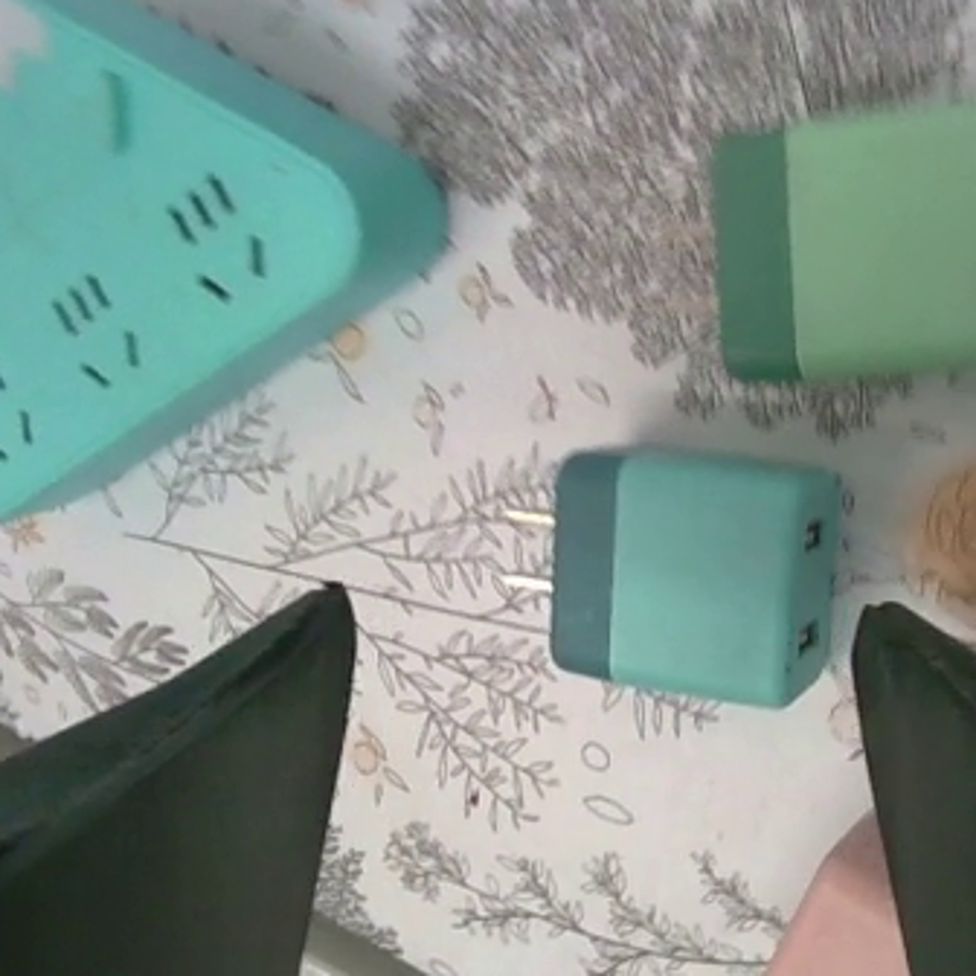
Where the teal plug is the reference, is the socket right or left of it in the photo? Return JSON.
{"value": "left"}
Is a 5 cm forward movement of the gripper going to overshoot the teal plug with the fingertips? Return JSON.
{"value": true}
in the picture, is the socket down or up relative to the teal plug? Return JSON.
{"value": "up"}
